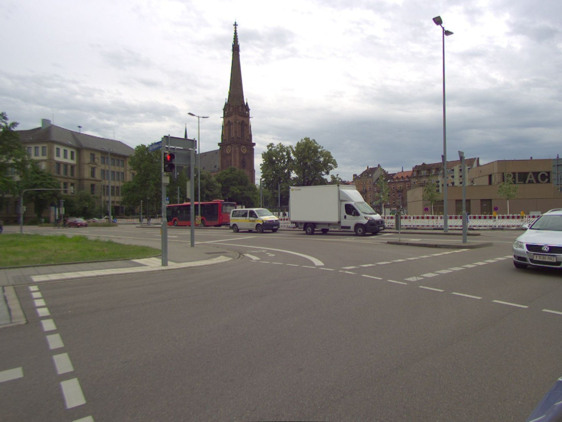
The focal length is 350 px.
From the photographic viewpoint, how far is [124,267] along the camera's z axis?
954cm

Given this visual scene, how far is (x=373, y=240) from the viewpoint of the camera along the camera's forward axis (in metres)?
18.5

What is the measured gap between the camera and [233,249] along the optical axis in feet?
54.7

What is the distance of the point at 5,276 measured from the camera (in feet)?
26.4

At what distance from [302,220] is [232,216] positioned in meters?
8.01

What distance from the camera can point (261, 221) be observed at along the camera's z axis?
27.5 metres

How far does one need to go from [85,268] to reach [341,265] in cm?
685

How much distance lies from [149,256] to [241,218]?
55.7 ft

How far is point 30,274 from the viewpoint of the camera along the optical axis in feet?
27.3

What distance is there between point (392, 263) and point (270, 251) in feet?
20.9

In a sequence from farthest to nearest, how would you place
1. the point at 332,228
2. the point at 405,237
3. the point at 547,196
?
the point at 547,196 > the point at 332,228 > the point at 405,237

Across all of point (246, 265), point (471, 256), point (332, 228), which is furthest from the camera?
point (332, 228)

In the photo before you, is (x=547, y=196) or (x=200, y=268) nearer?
(x=200, y=268)

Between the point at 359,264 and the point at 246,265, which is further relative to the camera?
the point at 246,265

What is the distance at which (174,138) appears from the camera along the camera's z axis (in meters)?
17.0

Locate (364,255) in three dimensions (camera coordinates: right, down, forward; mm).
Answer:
(2845, 1470, 11873)

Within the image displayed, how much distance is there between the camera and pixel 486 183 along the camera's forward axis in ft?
151

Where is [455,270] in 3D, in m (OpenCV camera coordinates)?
(4.24, 1.40, 8.39)

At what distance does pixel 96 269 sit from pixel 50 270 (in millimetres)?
1148

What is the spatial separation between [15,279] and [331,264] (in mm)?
7394

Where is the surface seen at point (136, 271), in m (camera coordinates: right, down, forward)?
(-3.59, 1.45, 8.82)

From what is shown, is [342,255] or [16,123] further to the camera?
[16,123]

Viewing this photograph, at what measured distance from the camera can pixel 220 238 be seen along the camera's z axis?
24.1 m
